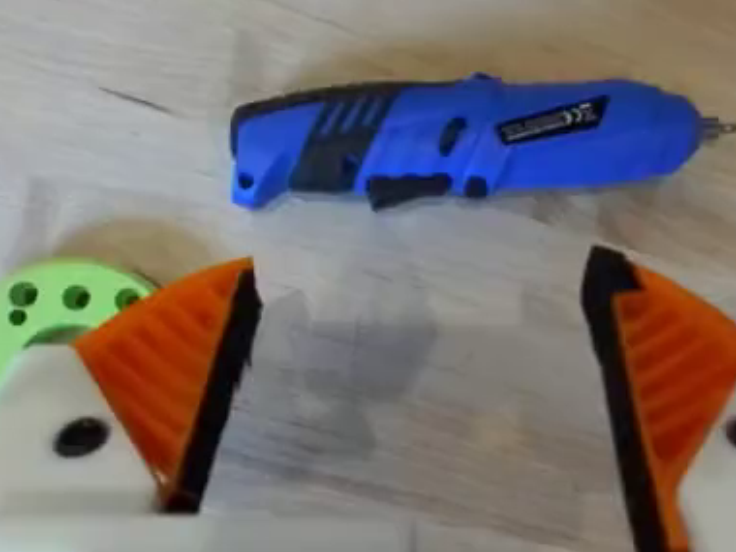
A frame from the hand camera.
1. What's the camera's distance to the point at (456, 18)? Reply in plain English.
Its depth is about 34.7 cm.
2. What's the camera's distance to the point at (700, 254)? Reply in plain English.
Its depth is about 33.6 cm.
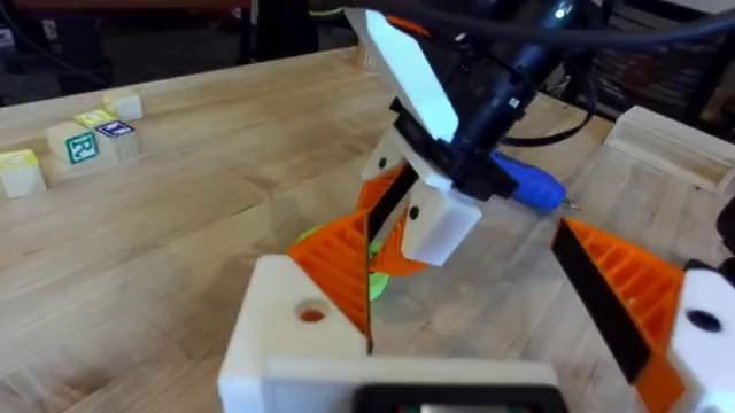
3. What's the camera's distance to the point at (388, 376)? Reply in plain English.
Its depth is about 8.4 cm.
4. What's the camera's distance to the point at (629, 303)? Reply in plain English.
Its depth is about 12.5 cm.
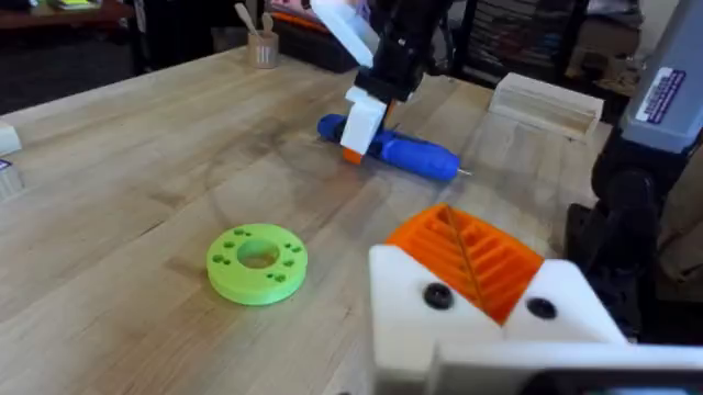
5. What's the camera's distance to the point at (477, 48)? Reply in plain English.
Its depth is about 171.8 cm.
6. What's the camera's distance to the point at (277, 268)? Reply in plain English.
Its depth is about 35.1 cm.
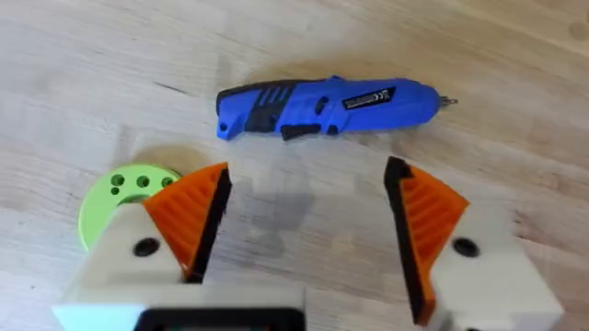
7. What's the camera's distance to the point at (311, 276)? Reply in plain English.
Its depth is about 30.4 cm.
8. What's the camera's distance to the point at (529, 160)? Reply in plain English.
Its depth is about 35.8 cm.
